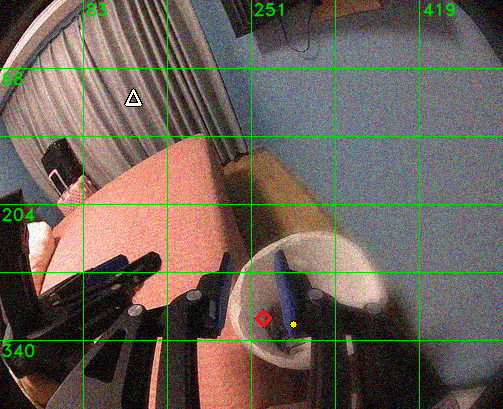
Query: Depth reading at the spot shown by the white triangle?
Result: around 121.3 cm
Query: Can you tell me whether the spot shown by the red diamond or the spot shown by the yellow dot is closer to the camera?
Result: the spot shown by the yellow dot
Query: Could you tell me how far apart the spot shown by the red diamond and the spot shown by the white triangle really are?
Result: around 176.1 cm
